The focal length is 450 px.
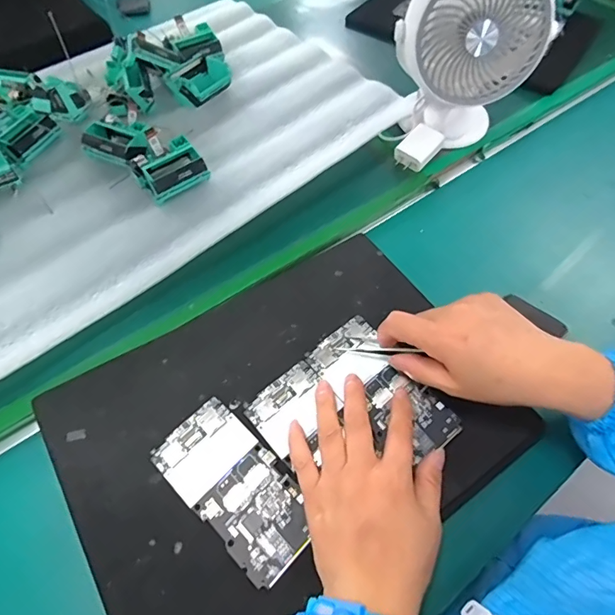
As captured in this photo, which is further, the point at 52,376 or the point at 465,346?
the point at 52,376

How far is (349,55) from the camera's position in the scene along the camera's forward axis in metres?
0.804

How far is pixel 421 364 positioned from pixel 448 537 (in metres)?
0.141

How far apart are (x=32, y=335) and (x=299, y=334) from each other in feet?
0.795

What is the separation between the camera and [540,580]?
24.8cm

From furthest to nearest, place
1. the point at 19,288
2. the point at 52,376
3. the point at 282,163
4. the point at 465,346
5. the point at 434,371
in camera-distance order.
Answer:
the point at 282,163 > the point at 19,288 > the point at 52,376 > the point at 434,371 > the point at 465,346

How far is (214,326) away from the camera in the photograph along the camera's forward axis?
0.415 metres

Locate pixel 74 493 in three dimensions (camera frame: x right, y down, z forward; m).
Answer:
(-0.173, 0.138, 0.337)

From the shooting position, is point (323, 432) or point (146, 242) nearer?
point (323, 432)

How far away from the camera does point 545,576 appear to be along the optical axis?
249 millimetres

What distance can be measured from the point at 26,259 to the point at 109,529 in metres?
0.285

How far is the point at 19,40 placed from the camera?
30.09 inches

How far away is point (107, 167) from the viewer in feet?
1.702

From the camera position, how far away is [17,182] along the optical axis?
0.502m

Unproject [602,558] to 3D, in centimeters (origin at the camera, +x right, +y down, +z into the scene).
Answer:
(16.0, 13.6, 24.6)

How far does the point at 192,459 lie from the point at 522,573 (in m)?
0.232

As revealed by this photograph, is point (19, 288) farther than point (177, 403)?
Yes

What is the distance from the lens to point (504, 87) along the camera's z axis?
1.580 feet

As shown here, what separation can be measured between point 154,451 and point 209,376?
0.239ft

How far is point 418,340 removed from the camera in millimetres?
334

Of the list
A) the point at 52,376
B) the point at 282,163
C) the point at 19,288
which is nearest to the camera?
the point at 52,376

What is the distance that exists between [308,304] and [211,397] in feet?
0.411

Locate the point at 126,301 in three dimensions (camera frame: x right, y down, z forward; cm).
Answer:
(-17.3, -0.6, 43.1)
